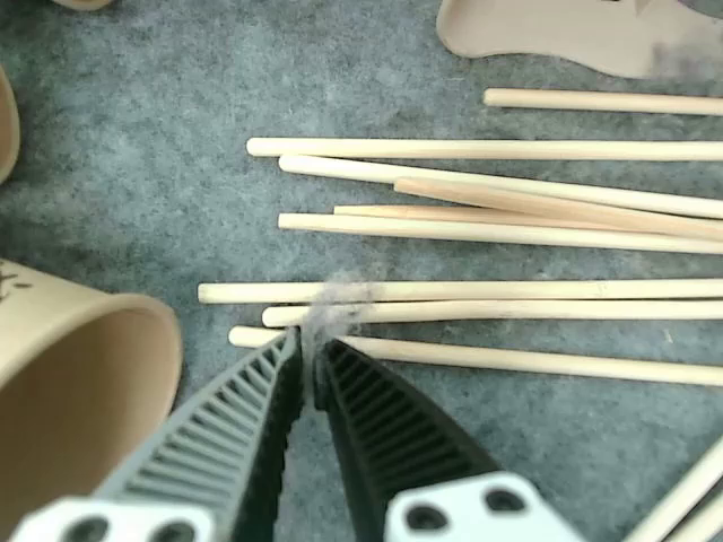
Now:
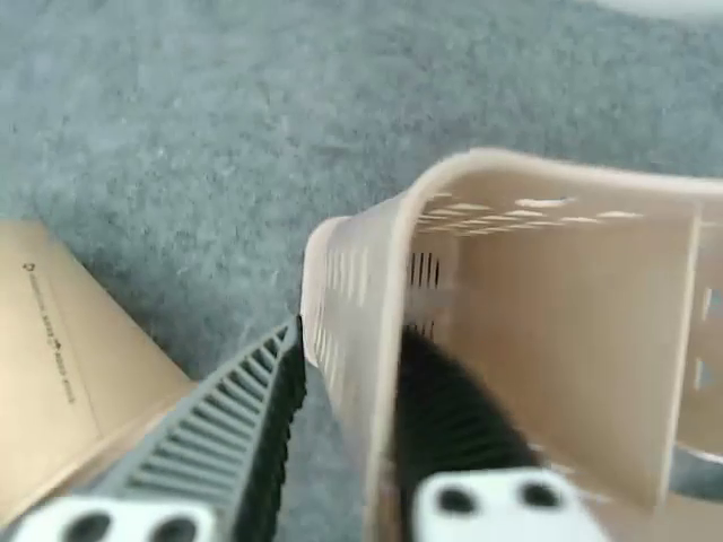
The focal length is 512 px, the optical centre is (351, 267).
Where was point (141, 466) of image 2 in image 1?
on the gripper
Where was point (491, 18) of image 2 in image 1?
out of view
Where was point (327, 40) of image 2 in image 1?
out of view
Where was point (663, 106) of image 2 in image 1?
out of view
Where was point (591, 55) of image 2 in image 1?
out of view
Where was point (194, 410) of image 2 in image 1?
on the gripper
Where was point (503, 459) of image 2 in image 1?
on the gripper
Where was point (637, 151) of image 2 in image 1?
out of view
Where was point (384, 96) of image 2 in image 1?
out of view
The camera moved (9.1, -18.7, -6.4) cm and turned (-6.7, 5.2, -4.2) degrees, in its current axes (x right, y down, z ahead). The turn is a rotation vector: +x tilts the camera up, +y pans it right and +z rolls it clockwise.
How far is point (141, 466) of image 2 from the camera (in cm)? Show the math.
Match in image 1: it moves with the camera, so can't triangulate
Depth by eye ≈ 8.4 cm
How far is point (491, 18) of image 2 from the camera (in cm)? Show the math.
Match in image 1: out of view, so can't triangulate
Depth by eye ≈ 29.2 cm
